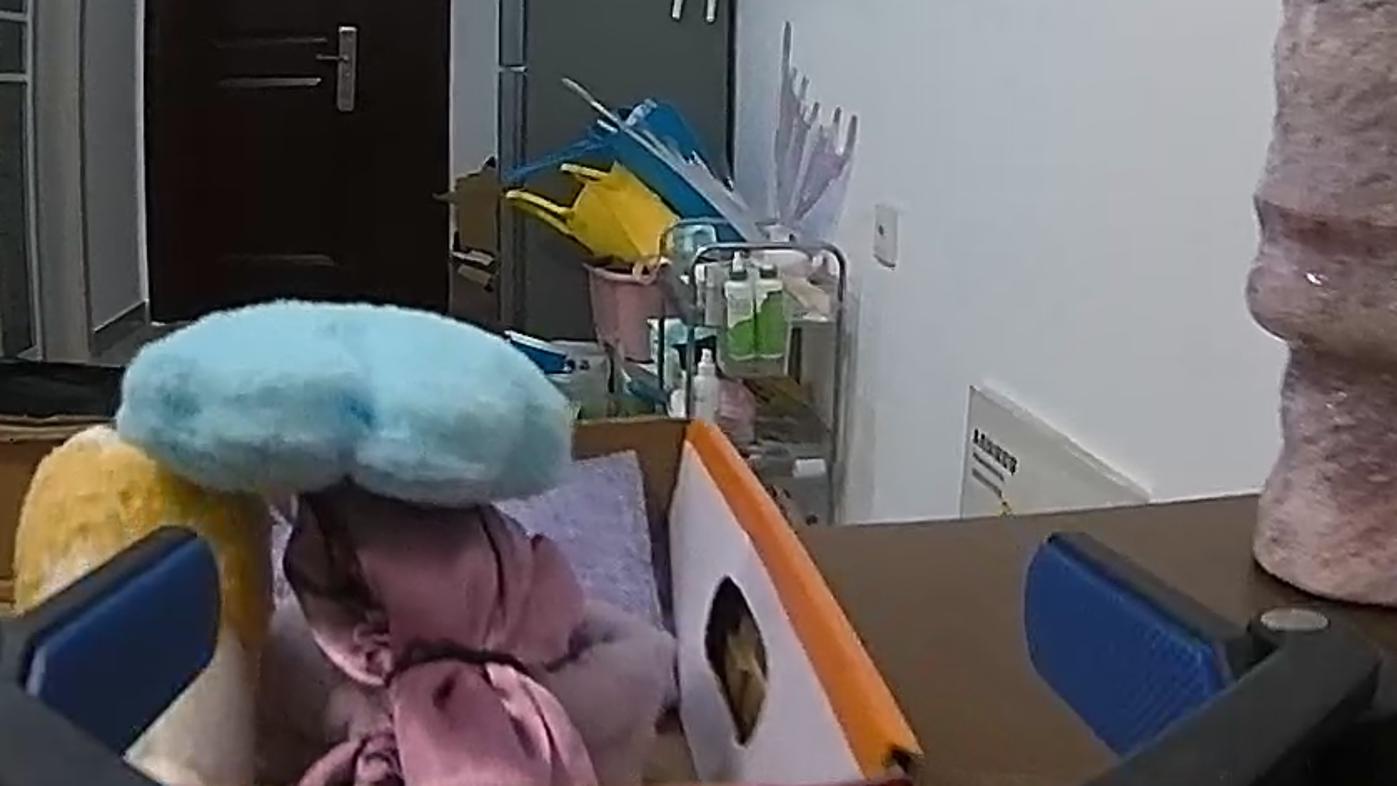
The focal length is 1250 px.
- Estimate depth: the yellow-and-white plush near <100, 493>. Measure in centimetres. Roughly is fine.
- The yellow-and-white plush near <100, 493> sits about 24 centimetres away.
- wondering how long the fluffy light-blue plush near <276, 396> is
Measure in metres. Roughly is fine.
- Looks like 0.09 metres.
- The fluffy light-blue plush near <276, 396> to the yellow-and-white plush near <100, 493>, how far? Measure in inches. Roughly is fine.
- I'd say 2 inches.
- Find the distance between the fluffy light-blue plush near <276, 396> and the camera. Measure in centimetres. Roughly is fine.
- It's roughly 23 centimetres from the lens.
